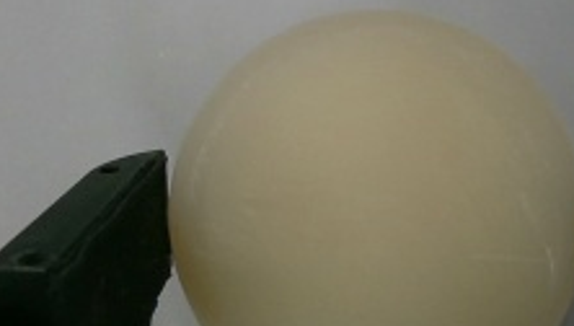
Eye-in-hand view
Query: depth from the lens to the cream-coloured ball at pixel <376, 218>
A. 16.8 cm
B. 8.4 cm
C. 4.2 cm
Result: B.
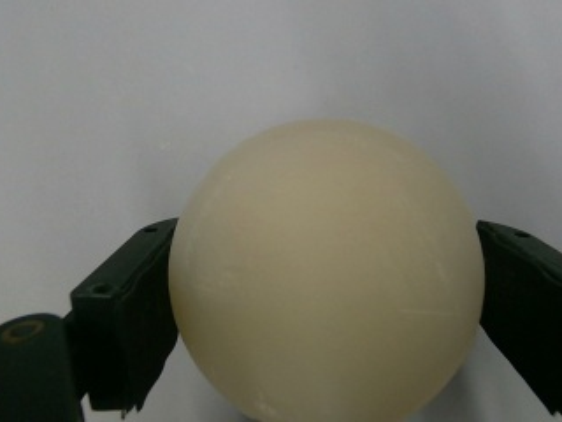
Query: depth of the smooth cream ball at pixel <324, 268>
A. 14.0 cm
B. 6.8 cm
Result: B.
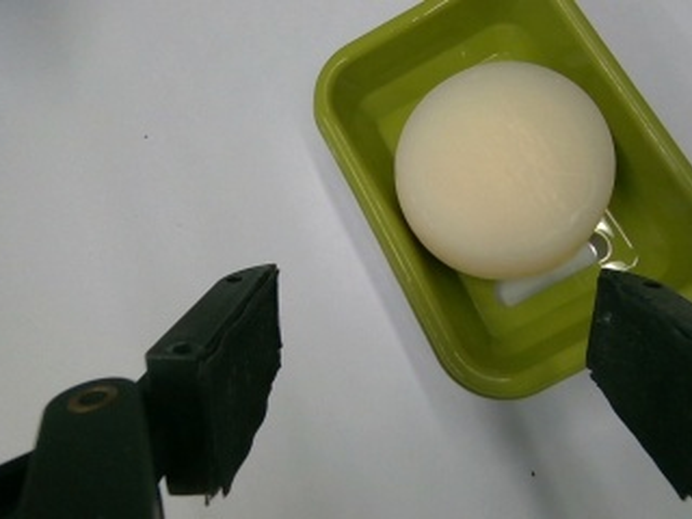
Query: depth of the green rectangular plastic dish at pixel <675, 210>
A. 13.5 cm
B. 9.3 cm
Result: A.
